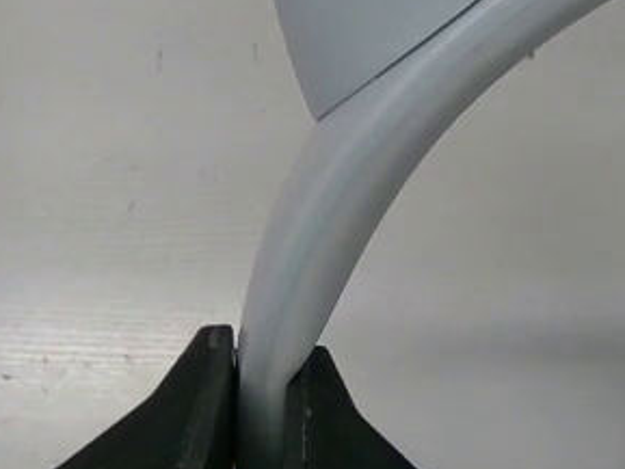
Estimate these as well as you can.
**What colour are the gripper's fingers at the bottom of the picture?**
The gripper's fingers are black.

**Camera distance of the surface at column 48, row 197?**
It's about 0.549 m away.

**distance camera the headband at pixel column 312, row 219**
Around 0.119 m.

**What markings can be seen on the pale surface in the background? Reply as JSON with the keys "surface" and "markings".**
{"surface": "pale background", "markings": "small dark specks and faint horizontal lines"}

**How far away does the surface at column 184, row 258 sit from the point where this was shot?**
Roughly 0.541 m from the viewpoint.

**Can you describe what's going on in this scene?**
A dark two-fingered gripper reaches in from the bottom and has a smooth, curved grey band between its fingers. The band sweeps up towards the top right, with a flat grey piece beside it at the top. Behind it all is a pale surface with a few small dark marks.

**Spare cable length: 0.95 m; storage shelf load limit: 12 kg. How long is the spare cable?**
The spare cable is 0.95 m long.

